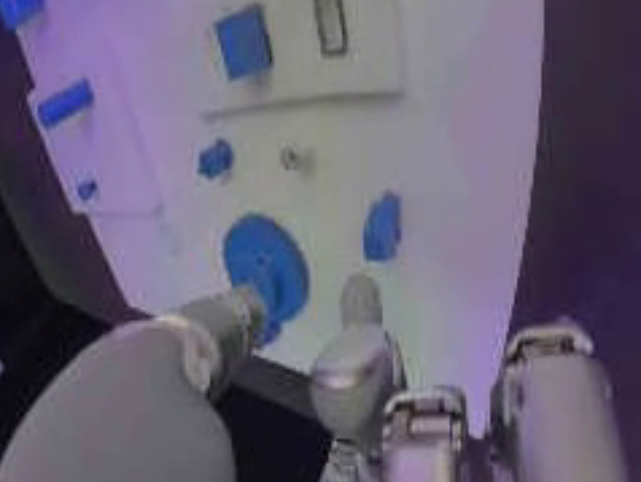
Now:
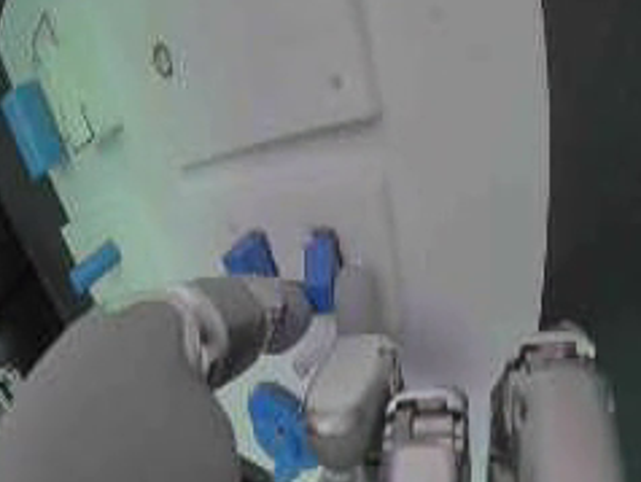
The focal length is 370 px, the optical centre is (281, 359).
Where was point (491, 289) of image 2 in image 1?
[496, 31]
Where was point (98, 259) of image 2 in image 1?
[67, 97]
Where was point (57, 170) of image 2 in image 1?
[32, 19]
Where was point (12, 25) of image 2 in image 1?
out of view
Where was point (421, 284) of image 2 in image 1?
[425, 35]
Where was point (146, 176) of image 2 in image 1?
out of view
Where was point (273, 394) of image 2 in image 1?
[254, 220]
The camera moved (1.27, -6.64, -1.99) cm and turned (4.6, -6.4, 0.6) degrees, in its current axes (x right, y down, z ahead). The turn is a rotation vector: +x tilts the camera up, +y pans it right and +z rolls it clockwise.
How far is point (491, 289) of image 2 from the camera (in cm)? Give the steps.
In image 1: (496, 31)
Lens distortion: too large to triangulate
Estimated depth ≈ 11.5 cm
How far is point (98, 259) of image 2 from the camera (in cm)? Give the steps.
In image 1: (67, 97)
Lens distortion: too large to triangulate
Estimated depth ≈ 24.7 cm
